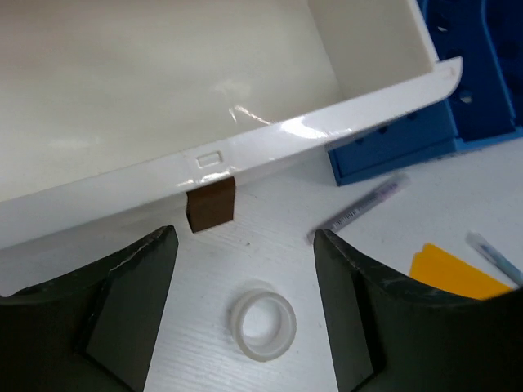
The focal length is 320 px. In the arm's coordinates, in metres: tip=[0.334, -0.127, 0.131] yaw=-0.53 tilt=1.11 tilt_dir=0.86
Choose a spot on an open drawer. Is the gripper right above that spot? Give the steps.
Open drawer: at (164, 98)
Where the gripper would land: (201, 245)
Offset right in the picture ≈ -0.038 m
Offset up in the picture ≈ 0.080 m
Picture right, in the arm's axes = (cos(yaw), sin(yaw)) = (cos(-0.53), sin(-0.53)) = (0.863, -0.506)
Picture up, in the arm's axes = (-sin(yaw), cos(yaw)) = (0.506, 0.863)
Move = offset right * picture right + offset up * picture up = -0.038 * (0.863, -0.506) + 0.080 * (0.506, 0.863) = (0.008, 0.088) m
Goal = tip + move = (0.334, -0.127) + (0.008, 0.088) = (0.342, -0.039) m
Length of the move = sqrt(0.008^2 + 0.088^2) = 0.088 m
Lined up (within 0.02 m)? 0.088 >= 0.02, so no
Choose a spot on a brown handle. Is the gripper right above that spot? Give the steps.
Brown handle: at (211, 205)
Where the gripper would land: (201, 245)
Offset right in the picture ≈ -0.018 m (measured in the arm's xy plane; from this camera angle, the point appears right of the landing spot)
Offset up in the picture ≈ 0.011 m
Picture right, in the arm's axes = (cos(yaw), sin(yaw)) = (cos(-0.53), sin(-0.53)) = (0.863, -0.506)
Picture up, in the arm's axes = (-sin(yaw), cos(yaw)) = (0.506, 0.863)
Move = offset right * picture right + offset up * picture up = -0.018 * (0.863, -0.506) + 0.011 * (0.506, 0.863) = (-0.010, 0.019) m
Goal = tip + move = (0.334, -0.127) + (-0.010, 0.019) = (0.324, -0.108) m
Length of the move = sqrt((-0.010)^2 + 0.019^2) = 0.021 m
Lined up (within 0.02 m)? 0.021 >= 0.02, so no
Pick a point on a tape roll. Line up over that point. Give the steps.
Tape roll: at (261, 321)
Where the gripper would land: (201, 245)
Offset right in the picture ≈ 0.050 m
Offset up in the picture ≈ -0.060 m
Picture right, in the arm's axes = (cos(yaw), sin(yaw)) = (cos(-0.53), sin(-0.53)) = (0.863, -0.506)
Picture up, in the arm's axes = (-sin(yaw), cos(yaw)) = (0.506, 0.863)
Move = offset right * picture right + offset up * picture up = 0.050 * (0.863, -0.506) + (-0.060) * (0.506, 0.863) = (0.013, -0.077) m
Goal = tip + move = (0.334, -0.127) + (0.013, -0.077) = (0.347, -0.204) m
Length of the move = sqrt(0.013^2 + (-0.077)^2) = 0.078 m
Already lined up (within 0.02 m)? 0.078 >= 0.02, so no
